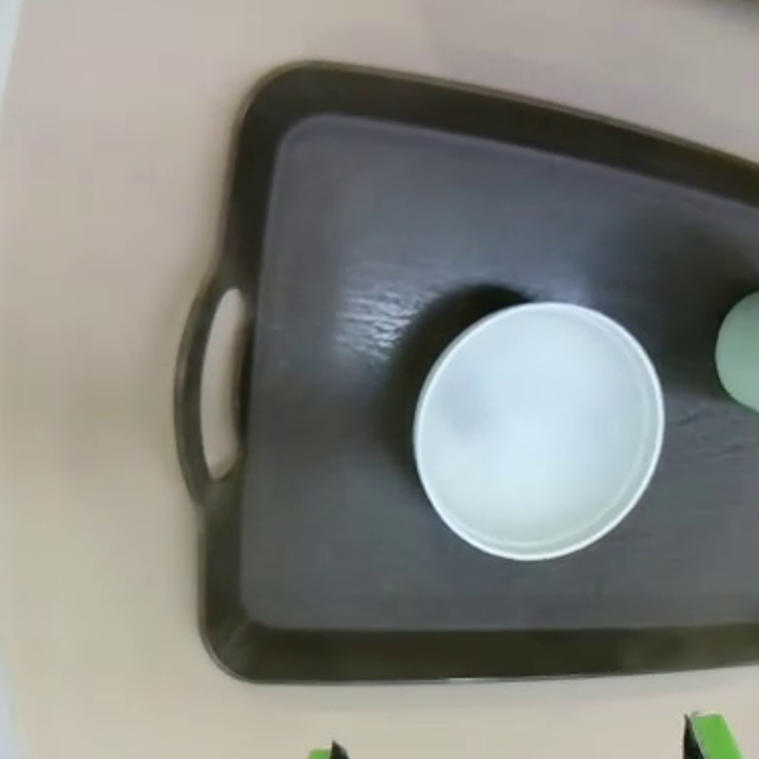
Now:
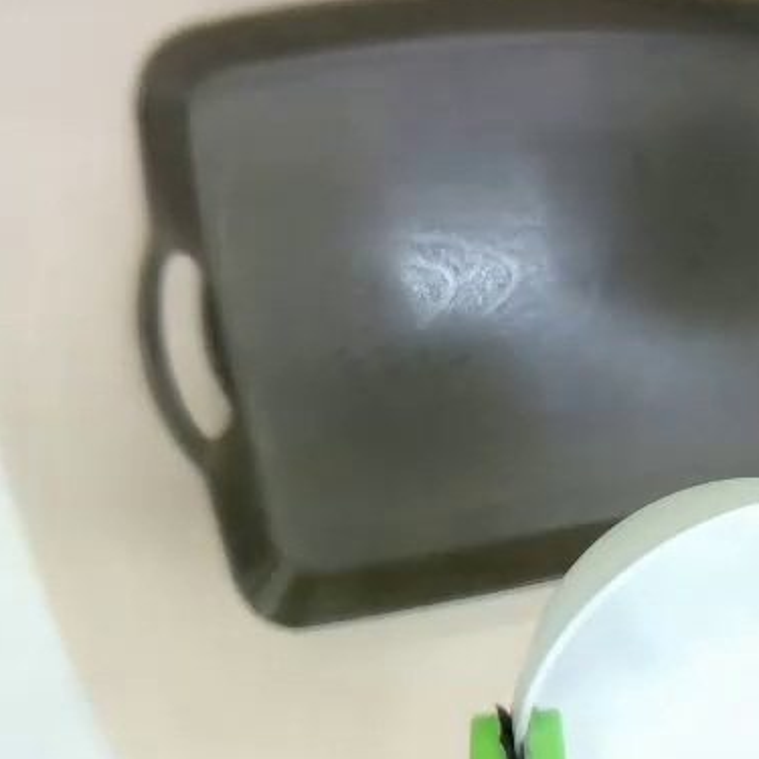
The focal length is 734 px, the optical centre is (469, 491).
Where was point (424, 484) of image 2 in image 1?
[401, 567]
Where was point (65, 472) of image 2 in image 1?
[53, 473]
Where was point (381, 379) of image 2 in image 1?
[390, 460]
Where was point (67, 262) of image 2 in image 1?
[117, 259]
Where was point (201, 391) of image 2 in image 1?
[218, 430]
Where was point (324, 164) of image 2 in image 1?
[398, 241]
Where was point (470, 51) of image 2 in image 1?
[560, 171]
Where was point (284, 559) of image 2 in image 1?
[250, 610]
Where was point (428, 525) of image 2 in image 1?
[394, 606]
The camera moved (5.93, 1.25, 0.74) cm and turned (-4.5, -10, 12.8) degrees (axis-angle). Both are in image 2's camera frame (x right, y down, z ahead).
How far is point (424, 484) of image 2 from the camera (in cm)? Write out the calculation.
Same point in image 1: (401, 567)
Lens distortion: small
With the camera's turn undone = (401, 567) rotated by (4.5, 10, -12.8) degrees = (541, 508)
Disparity in x = 541 - 424 = 117 px
Pixels from centre = 541 - 469 = 72 px
Depth = (focal length * move right - pixels from centre * move ahead) / disparity = (734 * 5.93 - 72 * 0.74) / 117 = (4352.62 - 53.28) / 117 = 4299.34 / 117 = 36.7 cm
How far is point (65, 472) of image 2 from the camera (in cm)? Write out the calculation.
Same point in image 1: (53, 473)
Lens distortion: too large to triangulate
Estimated depth ≈ 31.4 cm
